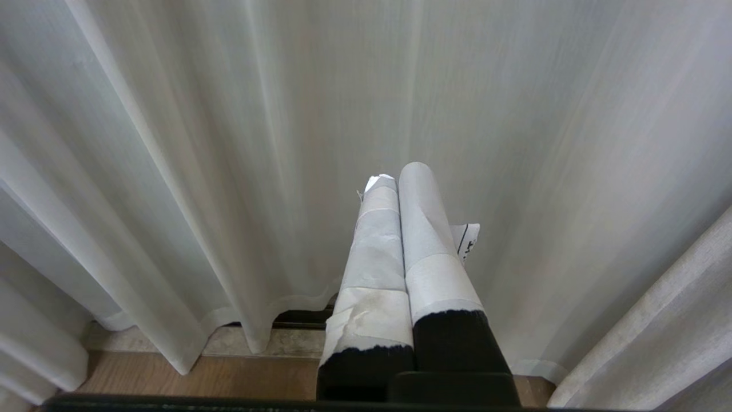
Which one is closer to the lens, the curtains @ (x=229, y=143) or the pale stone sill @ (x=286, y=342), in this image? That's the curtains.
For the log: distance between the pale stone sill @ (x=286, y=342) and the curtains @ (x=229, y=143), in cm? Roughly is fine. Close to 59 centimeters.
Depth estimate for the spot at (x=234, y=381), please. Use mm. Depth: 934 millimeters.
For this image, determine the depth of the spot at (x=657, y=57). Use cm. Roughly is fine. Close to 45 centimeters.
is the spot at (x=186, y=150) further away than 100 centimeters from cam no
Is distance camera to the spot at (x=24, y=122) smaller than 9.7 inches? no
